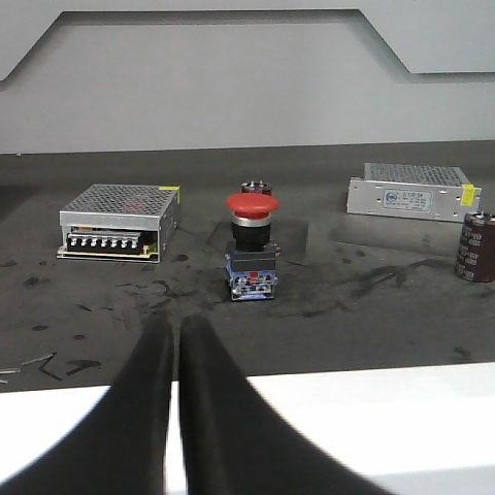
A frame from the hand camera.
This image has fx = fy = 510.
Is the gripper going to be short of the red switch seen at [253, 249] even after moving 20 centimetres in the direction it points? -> Yes.
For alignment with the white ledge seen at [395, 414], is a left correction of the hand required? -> No.
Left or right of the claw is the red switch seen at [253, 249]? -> Right.
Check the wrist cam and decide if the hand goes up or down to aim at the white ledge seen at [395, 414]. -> Down.
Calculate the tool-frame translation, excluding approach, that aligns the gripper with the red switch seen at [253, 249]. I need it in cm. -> 6.1 centimetres to the right, 8.4 centimetres down.
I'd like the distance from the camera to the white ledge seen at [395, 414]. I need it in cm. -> About 24.1 centimetres.
